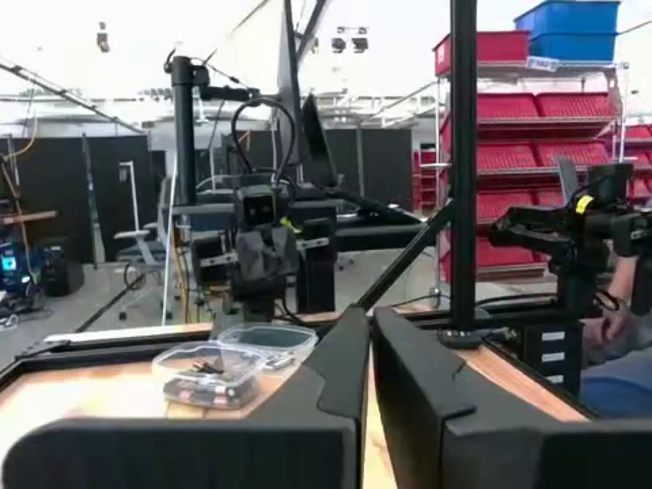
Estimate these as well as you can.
Estimate the camera's range to point (391, 417). Measure in cm. Answer: Point (391, 417) has a depth from the camera of 8.4 centimetres.
How far away from the viewer does point (484, 393) sit in cm? Answer: The distance between the lens and point (484, 393) is 6.4 centimetres.
Point (587, 283) vs point (467, 385): is the first one farther from the camera? Answer: Yes
Could you work out the distance between point (467, 385) and point (587, 283) in cm? Answer: Between point (467, 385) and point (587, 283), the distance is 85.5 centimetres.
Looking at this photo, would you say point (64, 114) is nearer to the camera than point (356, 173)? Answer: No
Camera distance of point (626, 95) in cm? Answer: In camera coordinates, point (626, 95) has a depth of 302.7 centimetres.
Point (391, 417) from point (356, 173), distance in cm? Answer: Between point (391, 417) and point (356, 173), the distance is 303.7 centimetres.
